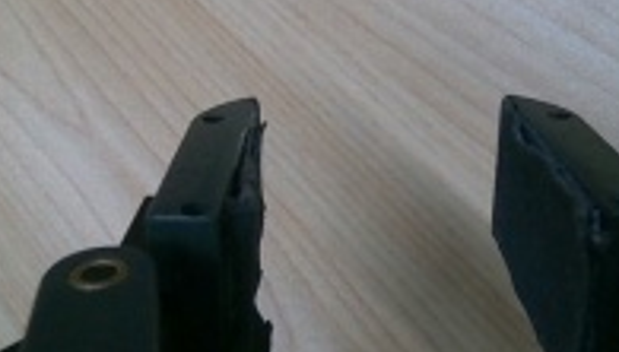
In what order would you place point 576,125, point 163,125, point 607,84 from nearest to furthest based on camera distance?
point 576,125 → point 607,84 → point 163,125

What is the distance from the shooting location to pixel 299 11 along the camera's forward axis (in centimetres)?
14.6

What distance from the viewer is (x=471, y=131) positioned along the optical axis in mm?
133

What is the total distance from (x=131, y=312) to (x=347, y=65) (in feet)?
0.288

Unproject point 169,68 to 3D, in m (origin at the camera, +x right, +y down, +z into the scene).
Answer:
(-0.031, -0.024, 0.150)

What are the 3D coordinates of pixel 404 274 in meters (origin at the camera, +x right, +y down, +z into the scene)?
(0.018, 0.018, 0.131)

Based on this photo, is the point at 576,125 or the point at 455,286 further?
the point at 455,286

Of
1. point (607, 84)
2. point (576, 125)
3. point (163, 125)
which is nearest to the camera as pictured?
point (576, 125)

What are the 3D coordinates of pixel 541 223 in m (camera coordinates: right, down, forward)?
(0.028, 0.006, 0.083)

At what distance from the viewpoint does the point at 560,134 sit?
0.277 ft

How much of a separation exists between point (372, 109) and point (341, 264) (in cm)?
3.1

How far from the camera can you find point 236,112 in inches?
3.84

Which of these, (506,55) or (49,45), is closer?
(506,55)

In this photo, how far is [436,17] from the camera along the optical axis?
138 millimetres

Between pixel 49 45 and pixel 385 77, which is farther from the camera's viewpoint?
pixel 49 45

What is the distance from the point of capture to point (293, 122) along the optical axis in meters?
0.141

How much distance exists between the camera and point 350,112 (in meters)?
0.139

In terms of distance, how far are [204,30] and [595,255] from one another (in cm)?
10.4

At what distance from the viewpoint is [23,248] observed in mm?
150

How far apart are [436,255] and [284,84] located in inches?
1.83

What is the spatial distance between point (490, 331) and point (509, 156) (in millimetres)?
45

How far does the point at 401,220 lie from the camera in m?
0.133

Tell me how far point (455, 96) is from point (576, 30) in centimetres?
2.7
